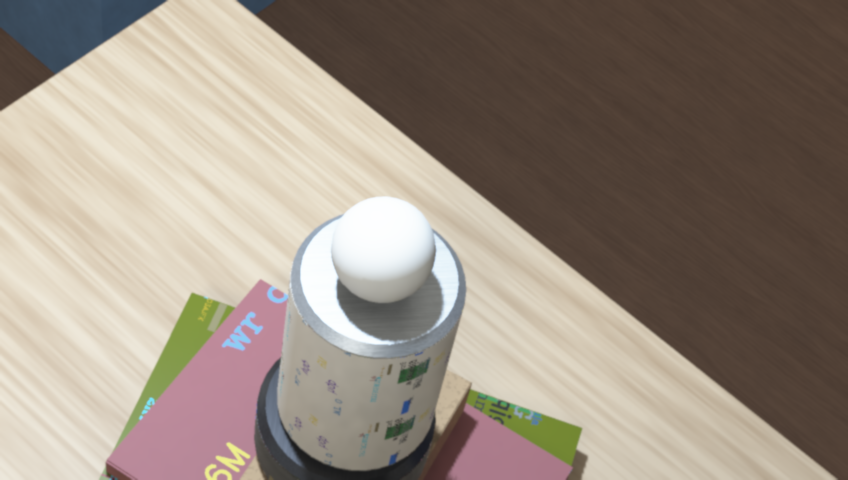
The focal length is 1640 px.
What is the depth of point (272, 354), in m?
0.858
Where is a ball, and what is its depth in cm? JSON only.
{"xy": [383, 250], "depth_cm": 64.3}
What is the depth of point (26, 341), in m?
0.884
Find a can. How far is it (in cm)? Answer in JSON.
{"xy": [364, 359], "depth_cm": 66.7}
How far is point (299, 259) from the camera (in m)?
0.684
